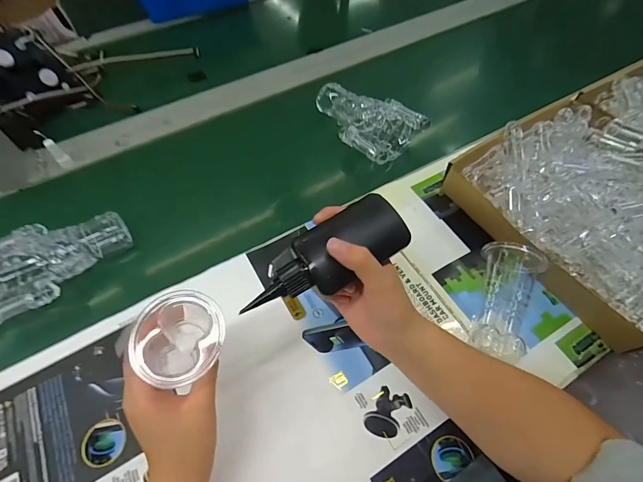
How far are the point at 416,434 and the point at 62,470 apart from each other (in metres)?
0.359

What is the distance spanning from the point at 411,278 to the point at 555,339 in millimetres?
178

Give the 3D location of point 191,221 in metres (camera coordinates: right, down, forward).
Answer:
(-0.248, -0.038, 0.650)

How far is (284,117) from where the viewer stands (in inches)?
25.65

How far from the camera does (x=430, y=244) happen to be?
47.2 centimetres

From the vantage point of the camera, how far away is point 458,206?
1.660 ft

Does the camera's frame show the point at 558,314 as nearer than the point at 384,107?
Yes

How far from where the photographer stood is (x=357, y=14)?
128.1cm

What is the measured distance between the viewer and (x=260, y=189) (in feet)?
2.267

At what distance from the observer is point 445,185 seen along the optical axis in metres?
0.502

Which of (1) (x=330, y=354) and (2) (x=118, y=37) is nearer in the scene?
(1) (x=330, y=354)

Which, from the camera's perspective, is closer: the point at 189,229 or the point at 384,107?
the point at 384,107

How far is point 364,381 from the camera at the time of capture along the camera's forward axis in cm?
38.0

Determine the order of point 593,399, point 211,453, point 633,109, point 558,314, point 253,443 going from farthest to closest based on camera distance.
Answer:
point 593,399 → point 633,109 → point 558,314 → point 253,443 → point 211,453

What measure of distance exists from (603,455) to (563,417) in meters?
0.034

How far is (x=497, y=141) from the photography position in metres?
0.507

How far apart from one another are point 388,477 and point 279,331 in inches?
7.34

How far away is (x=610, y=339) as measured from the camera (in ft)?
1.273

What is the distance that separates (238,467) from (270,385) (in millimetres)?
82

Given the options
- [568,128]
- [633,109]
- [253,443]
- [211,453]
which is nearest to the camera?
[211,453]

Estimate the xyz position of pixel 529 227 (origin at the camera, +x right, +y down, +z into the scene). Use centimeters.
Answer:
(27.1, -1.8, 44.5)

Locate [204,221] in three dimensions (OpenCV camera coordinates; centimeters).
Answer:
(-22.8, -3.7, 66.2)

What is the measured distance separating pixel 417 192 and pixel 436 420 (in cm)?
31.6
